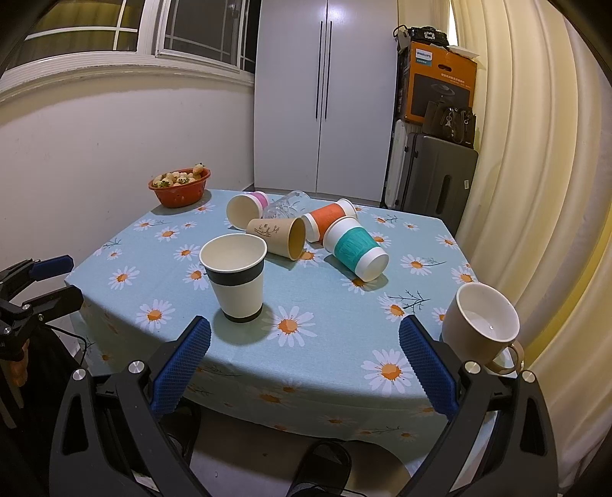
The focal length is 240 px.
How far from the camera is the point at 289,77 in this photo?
131.0 centimetres

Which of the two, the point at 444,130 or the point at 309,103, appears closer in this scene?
the point at 444,130

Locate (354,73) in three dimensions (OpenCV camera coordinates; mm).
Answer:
(349, -1224, 1217)

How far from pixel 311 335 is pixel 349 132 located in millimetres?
1559

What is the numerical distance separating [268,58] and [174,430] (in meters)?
2.040

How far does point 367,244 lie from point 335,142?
143.1cm

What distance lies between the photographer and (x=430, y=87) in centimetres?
94.5

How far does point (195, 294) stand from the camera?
0.310m

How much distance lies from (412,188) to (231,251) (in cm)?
113.7

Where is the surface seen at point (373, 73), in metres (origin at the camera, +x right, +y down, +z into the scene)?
(0.475, -1.224, 1.186)

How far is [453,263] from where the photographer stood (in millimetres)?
403

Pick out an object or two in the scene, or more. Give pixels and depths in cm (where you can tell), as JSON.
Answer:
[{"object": "blue daisy cloth", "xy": [337, 306], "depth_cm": 30.9}, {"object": "clear glass", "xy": [288, 203]}, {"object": "beige mug", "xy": [483, 325], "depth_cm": 24.1}]

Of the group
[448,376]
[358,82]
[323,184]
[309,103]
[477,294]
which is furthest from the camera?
[323,184]

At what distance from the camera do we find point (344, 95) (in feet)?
4.342

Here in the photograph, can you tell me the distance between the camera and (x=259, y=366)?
0.227 meters

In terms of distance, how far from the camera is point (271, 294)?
32.4 centimetres

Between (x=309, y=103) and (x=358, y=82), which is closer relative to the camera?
(x=358, y=82)

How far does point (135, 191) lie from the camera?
72.8cm
